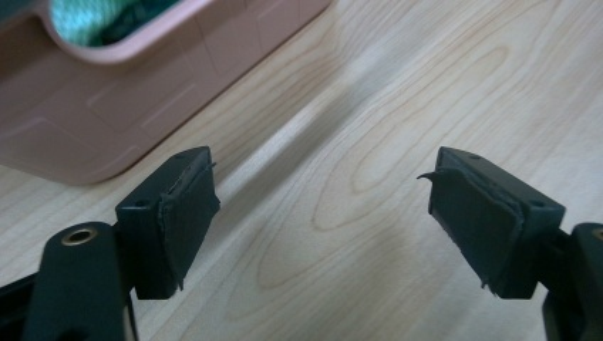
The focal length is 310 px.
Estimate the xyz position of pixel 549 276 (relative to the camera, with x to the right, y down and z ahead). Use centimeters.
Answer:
(5.5, 2.3, 6.8)

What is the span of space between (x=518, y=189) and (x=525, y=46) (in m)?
0.12

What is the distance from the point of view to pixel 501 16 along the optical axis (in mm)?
157

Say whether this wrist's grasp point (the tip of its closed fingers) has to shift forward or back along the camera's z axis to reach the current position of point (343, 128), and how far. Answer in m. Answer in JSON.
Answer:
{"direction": "forward", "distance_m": 0.025}

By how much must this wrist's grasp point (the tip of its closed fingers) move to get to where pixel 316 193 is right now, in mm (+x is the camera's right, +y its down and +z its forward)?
(-4, 7, 14)

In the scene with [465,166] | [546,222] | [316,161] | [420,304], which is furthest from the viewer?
[316,161]

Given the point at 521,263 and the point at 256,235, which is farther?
the point at 256,235

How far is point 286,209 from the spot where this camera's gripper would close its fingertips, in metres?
0.02

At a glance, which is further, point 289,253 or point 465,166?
point 289,253

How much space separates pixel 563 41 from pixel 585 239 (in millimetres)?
136

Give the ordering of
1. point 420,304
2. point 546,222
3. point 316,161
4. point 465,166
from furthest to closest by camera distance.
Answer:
1. point 316,161
2. point 420,304
3. point 465,166
4. point 546,222

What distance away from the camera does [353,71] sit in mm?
147

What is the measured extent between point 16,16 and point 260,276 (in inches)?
3.90

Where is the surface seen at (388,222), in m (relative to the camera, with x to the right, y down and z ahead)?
(0.034, 0.020, 0.121)

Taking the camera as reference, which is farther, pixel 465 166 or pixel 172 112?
pixel 172 112

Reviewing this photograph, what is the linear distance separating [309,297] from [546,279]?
7.1cm

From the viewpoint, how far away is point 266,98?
0.14 meters

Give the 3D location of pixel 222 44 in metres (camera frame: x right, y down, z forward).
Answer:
(-0.031, -0.049, 0.121)

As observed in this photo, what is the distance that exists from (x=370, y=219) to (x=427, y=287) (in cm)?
3.1

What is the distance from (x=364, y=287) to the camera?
0.11 metres

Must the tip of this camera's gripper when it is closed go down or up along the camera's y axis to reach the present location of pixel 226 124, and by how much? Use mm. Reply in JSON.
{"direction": "up", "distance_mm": 23}

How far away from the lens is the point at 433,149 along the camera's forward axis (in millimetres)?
131

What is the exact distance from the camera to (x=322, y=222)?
12.2cm

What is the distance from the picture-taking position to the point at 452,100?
14.0cm

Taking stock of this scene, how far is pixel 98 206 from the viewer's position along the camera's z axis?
127 millimetres

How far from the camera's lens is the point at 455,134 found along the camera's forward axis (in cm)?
13.3

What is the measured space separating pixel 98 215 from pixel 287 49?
0.11 m
